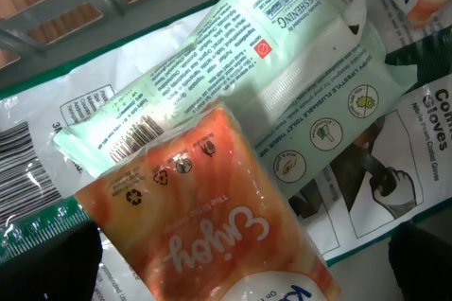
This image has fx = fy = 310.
Your fingertips get to the packet seen at [187, 207] if you move the hand 1.5 centimetres left, 1.5 centimetres up and 0.3 centimetres back.
